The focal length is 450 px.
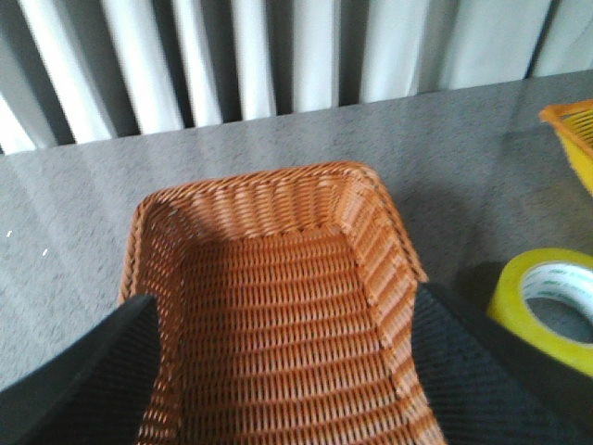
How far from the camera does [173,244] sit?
1.515 feet

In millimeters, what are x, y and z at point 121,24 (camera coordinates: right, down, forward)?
(-214, -217, 560)

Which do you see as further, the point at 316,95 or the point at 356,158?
the point at 316,95

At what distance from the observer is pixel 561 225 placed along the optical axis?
48.2cm

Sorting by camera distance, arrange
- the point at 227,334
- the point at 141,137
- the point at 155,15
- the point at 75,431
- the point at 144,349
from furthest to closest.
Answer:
the point at 141,137
the point at 155,15
the point at 227,334
the point at 144,349
the point at 75,431

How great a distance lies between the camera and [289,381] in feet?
1.193

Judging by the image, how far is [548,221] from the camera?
1.606 ft

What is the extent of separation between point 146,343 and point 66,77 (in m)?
0.588

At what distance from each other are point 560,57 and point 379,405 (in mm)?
590

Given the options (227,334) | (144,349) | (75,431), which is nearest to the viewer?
(75,431)

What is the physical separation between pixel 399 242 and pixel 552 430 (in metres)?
0.335

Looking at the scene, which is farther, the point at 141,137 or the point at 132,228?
the point at 141,137

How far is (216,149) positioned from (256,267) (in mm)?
234

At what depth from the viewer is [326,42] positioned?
24.30 inches

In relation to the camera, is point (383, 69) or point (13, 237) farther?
point (383, 69)

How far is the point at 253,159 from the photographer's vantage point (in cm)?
60.6

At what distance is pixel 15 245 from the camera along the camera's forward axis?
511 mm

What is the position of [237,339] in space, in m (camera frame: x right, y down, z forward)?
(-0.051, 0.119, 0.393)

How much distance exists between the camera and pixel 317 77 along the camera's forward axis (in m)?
0.656

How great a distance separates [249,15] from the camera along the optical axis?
576mm

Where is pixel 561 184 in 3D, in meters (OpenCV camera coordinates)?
(0.305, -0.020, 0.529)

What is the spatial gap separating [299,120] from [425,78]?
0.211 metres

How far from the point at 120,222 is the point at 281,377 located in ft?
0.905
